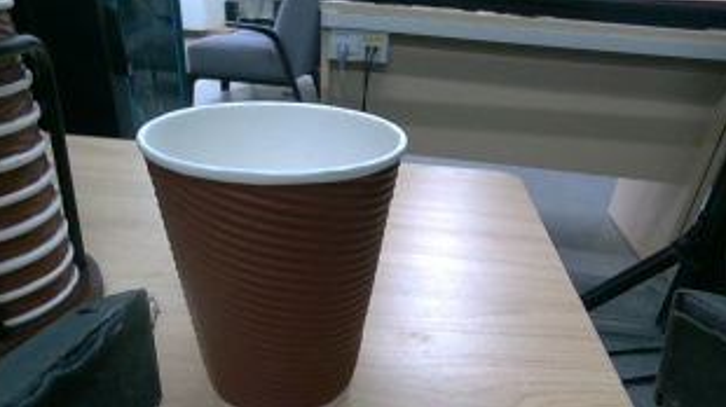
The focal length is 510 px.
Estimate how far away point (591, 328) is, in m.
0.278
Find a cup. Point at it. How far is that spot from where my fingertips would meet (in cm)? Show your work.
Where the fingertips would meet: at (404, 307), depth ≈ 11.2 cm
Cup: at (272, 253), depth ≈ 15.3 cm
Ahead = object depth - fingertip depth = 15.3 - 11.2 = 4.1 cm
Right of the fingertips ≈ -3.6 cm
Down from the fingertips ≈ -1.4 cm
Distance = sqrt(ahead^2 + right^2 + down^2) = sqrt(4.1^2 + (-3.6)^2 + (-1.4)^2) = 5.6 cm
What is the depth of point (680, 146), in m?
1.541
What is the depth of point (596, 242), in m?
1.999
